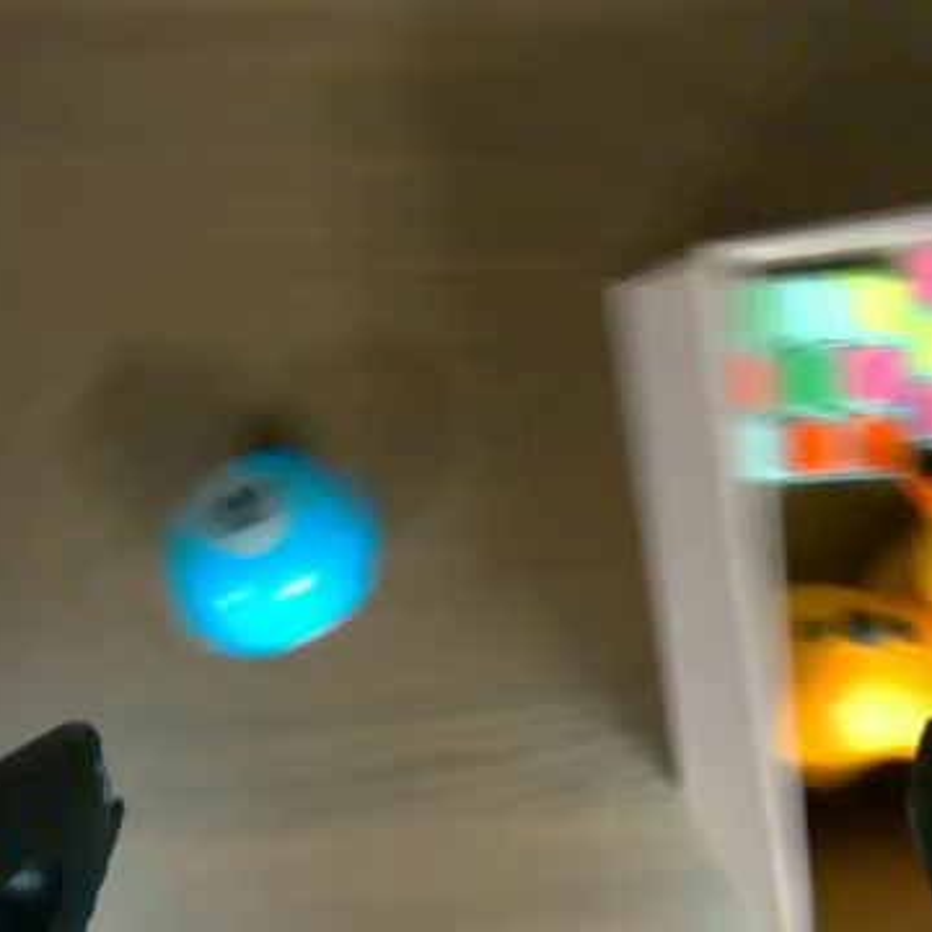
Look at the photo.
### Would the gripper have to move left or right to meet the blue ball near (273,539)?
left

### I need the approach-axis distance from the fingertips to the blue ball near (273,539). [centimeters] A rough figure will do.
13 centimeters

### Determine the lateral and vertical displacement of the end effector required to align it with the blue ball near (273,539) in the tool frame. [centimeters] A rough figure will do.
7 centimeters to the left, then 5 centimeters down

